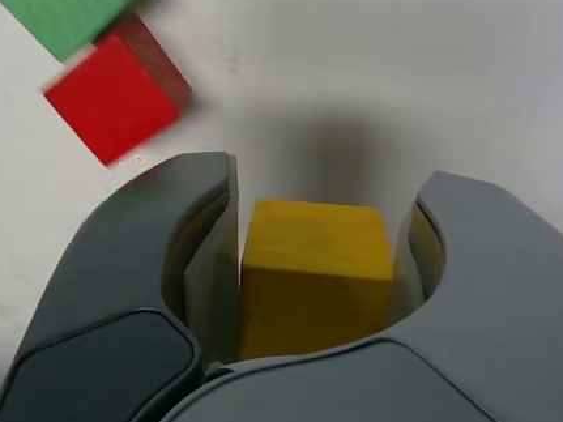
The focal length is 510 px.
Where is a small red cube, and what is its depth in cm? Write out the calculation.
Position in the image: (126, 92)
Opposite edges: (74, 129), (167, 57)
Size in pixels = sqrt((167 - 74)**2 + (129 - 57)**2) = 118 px
Physical size ~ 5.0 cm
Distance from the camera = focal length * physical size / size in pixels = 510 * 5.0 / 118 = 21.6 cm
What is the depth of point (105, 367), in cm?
6.9
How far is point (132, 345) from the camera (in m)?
0.071
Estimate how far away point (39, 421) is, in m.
0.063
